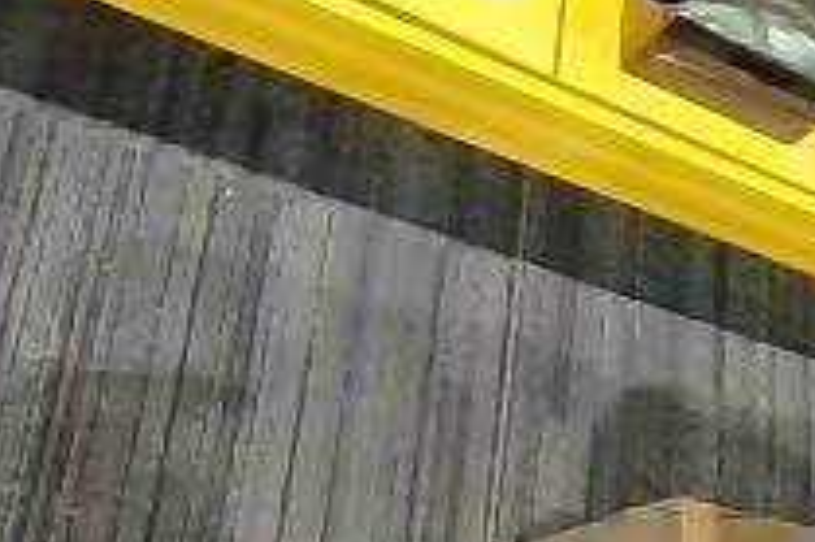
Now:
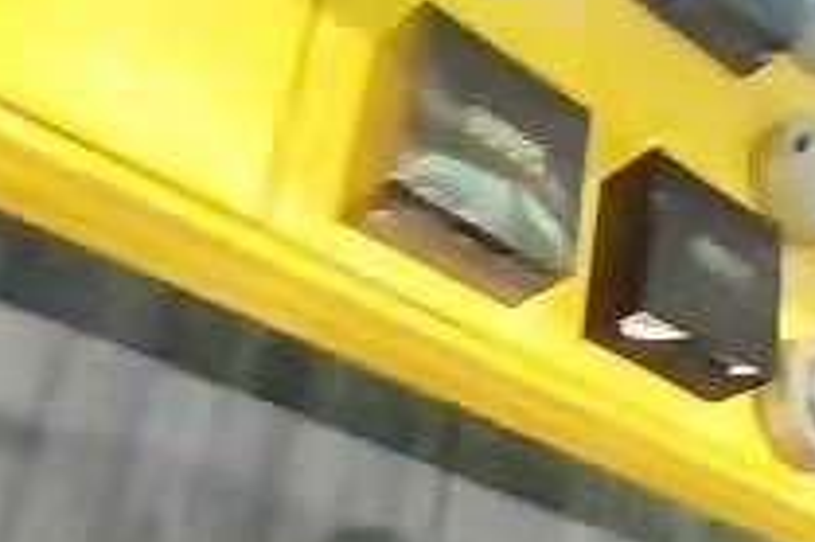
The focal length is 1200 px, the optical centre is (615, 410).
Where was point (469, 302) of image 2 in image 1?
[750, 141]
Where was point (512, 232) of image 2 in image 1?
[794, 60]
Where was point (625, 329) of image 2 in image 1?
out of view
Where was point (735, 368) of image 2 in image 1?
out of view
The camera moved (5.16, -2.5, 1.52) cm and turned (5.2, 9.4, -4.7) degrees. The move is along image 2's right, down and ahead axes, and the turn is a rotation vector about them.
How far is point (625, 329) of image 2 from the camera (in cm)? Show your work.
Same point in image 1: out of view, so can't triangulate
Estimated depth: about 62.3 cm
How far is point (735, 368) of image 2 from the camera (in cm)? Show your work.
Same point in image 1: out of view, so can't triangulate
Estimated depth: about 65.4 cm
